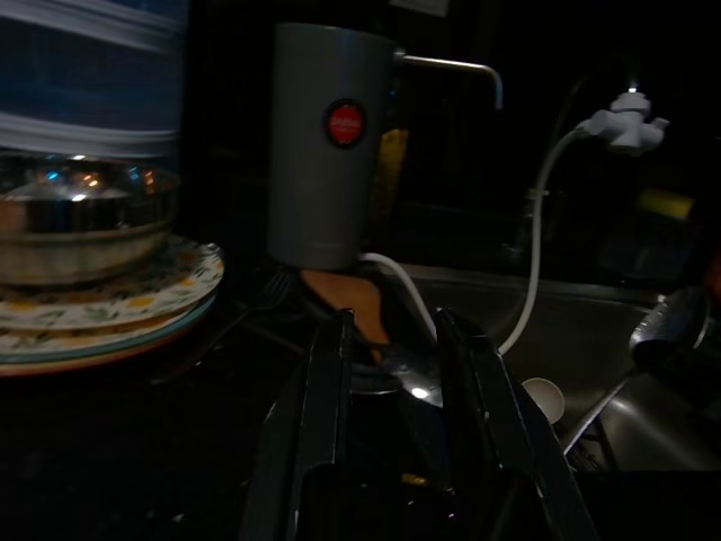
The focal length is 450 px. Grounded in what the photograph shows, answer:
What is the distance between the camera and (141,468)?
22.0 centimetres

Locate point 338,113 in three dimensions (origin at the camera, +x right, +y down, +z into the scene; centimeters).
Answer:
(-2.0, -15.7, 44.4)

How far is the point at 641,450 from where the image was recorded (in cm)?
67.2

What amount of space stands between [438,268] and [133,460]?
1.628ft

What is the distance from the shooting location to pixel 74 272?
0.299m

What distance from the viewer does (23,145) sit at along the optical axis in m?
0.375

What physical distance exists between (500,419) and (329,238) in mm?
432

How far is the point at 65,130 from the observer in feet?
1.278

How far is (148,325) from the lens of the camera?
29.3 centimetres

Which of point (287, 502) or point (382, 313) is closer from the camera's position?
point (287, 502)

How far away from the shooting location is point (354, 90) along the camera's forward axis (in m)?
0.441

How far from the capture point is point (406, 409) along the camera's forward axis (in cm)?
28.8

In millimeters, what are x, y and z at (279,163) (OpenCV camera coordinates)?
(-84, -115, 476)

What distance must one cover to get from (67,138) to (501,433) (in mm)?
445

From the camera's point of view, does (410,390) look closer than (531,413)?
No

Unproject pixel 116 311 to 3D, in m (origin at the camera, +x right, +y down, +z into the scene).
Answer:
(-0.164, 0.027, 0.302)

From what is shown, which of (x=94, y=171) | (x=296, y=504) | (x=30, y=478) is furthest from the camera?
(x=94, y=171)

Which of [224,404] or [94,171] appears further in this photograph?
[94,171]

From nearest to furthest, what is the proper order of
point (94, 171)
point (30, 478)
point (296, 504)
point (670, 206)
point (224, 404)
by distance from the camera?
point (296, 504) → point (30, 478) → point (224, 404) → point (94, 171) → point (670, 206)

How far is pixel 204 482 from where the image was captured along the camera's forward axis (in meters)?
0.219

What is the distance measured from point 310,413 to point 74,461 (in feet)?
0.674

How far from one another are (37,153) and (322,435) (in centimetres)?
41.8

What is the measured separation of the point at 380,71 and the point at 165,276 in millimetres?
284
